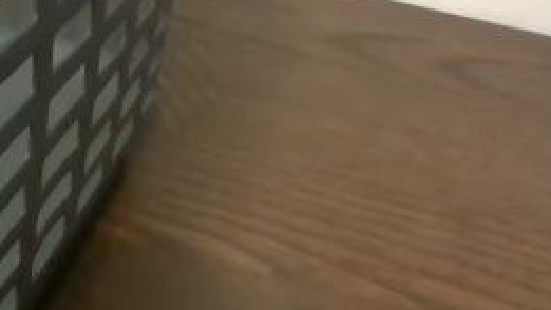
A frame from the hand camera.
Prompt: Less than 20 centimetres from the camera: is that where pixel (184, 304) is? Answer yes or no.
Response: No

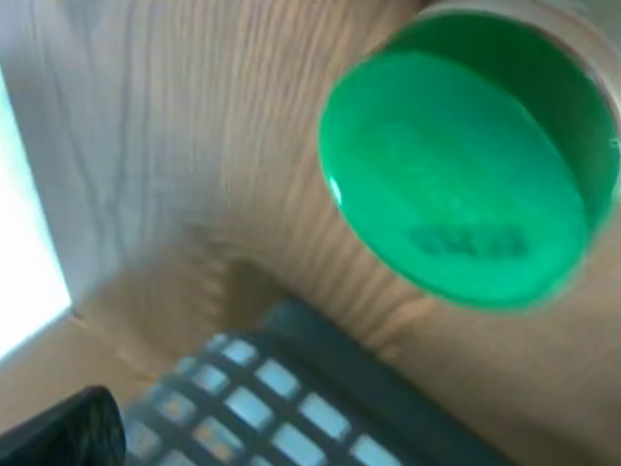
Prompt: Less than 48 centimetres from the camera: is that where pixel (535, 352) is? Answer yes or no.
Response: Yes

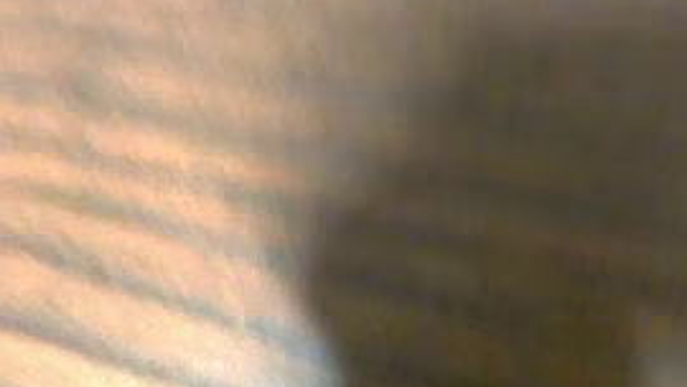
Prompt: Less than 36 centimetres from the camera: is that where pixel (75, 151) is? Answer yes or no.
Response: Yes

